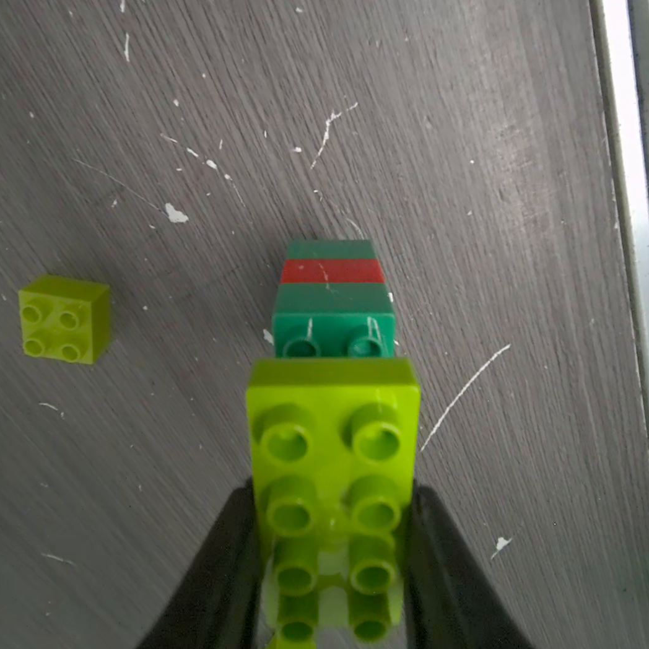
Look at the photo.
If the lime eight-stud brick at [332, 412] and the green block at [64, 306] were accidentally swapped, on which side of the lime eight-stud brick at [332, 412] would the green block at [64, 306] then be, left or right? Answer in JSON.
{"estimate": "right"}
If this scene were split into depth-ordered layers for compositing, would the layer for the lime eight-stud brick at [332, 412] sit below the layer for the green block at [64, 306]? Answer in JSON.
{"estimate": "no"}
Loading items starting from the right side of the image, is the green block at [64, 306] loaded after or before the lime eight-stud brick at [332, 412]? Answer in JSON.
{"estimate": "after"}
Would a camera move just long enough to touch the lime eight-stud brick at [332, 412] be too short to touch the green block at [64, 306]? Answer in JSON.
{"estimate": "yes"}
